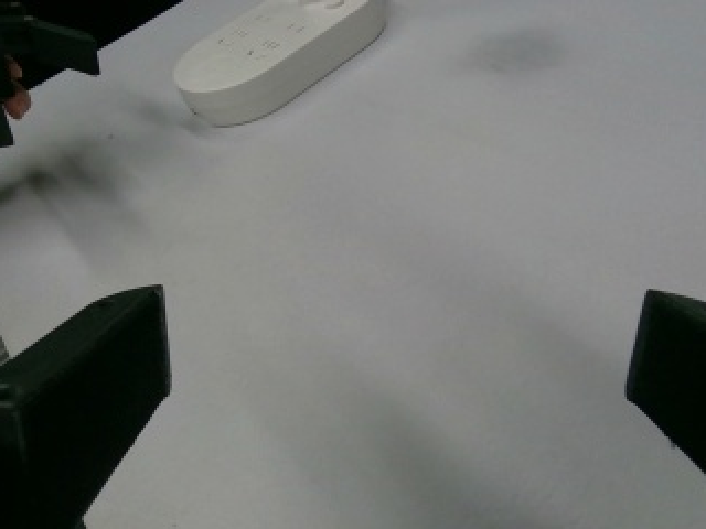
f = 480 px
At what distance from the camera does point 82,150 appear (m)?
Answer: 0.381 m
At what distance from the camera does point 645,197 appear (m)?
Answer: 0.214 m
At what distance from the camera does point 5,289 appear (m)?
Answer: 0.295 m
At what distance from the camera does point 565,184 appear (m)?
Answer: 0.231 m
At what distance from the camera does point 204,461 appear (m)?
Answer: 0.192 m
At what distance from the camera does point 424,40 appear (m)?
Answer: 0.350 m
